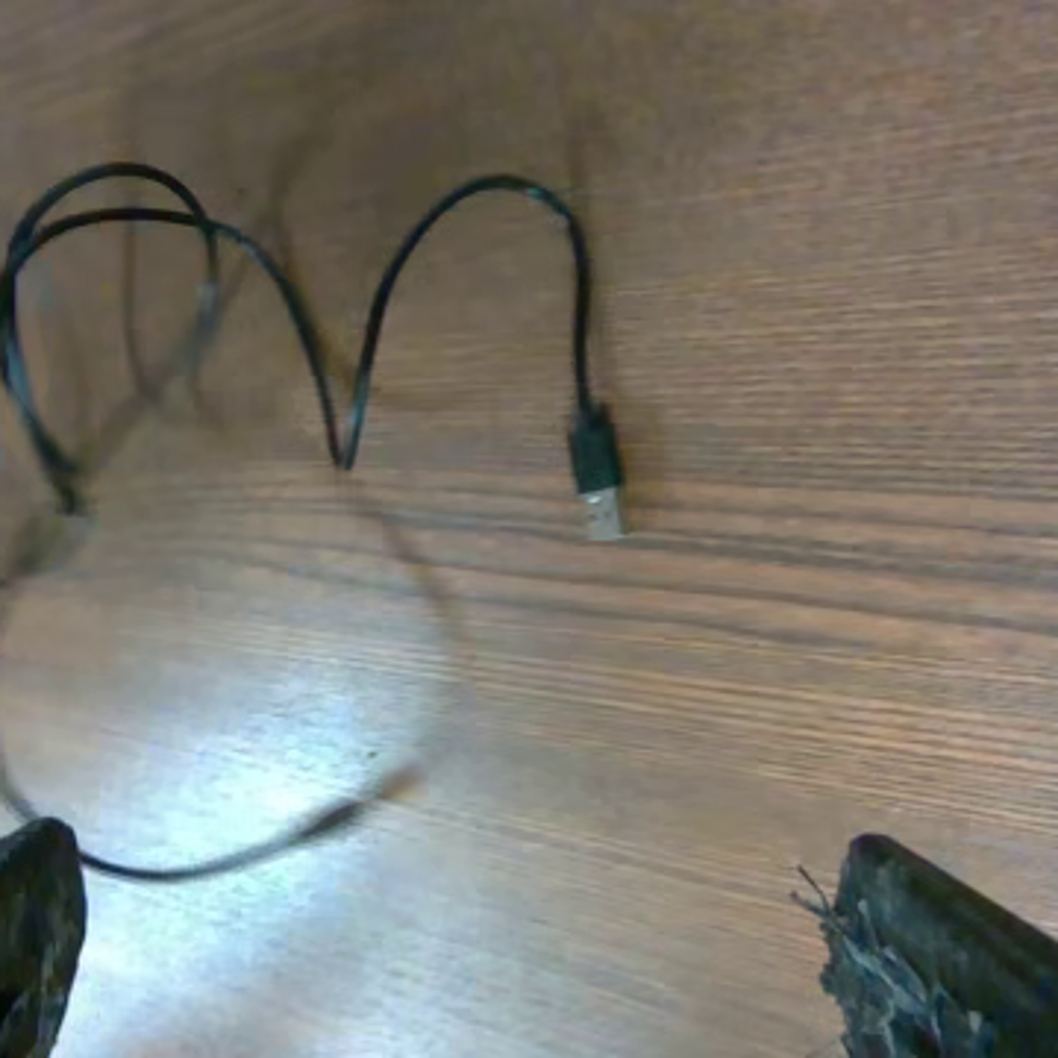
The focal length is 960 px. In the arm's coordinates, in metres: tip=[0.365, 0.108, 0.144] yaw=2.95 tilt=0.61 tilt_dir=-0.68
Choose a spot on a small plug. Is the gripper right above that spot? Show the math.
Small plug: at (589, 439)
Going straight down, the gripper lands at: (816, 589)
Offset right in the image ≈ -0.057 m
Offset up in the image ≈ 0.034 m
Image right, in the arm's axes = (cos(yaw), sin(yaw)) = (cos(2.95), sin(2.95)) = (-0.982, 0.190)
Image up, in the arm's axes = (-sin(yaw), cos(yaw)) = (-0.190, -0.982)
Move = offset right · image right + offset up · image up = -0.057 · (-0.982, 0.190) + 0.034 · (-0.190, -0.982) = (0.050, -0.044) m
Goal = tip + move = (0.365, 0.108) + (0.050, -0.044) = (0.415, 0.064) m
Length of the move = √(0.050² + (-0.044)²) = 0.067 m
Lined up (within 0.02 m)? 0.067 ≥ 0.02, so no
